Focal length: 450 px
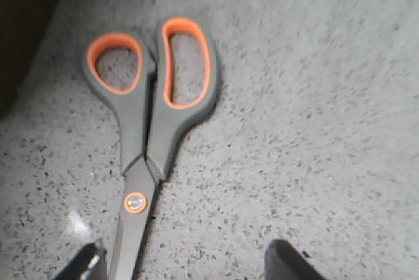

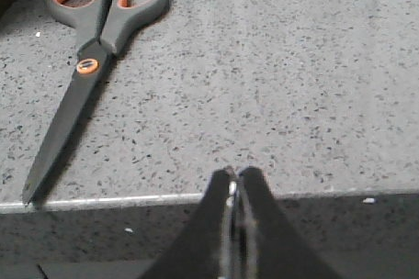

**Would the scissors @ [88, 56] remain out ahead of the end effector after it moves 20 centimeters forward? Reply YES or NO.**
NO.

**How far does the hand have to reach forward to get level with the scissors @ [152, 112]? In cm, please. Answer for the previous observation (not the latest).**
About 13.8 centimeters.

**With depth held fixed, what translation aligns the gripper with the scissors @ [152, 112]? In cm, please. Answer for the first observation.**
1.7 centimeters to the left; 0.3 centimeters up.

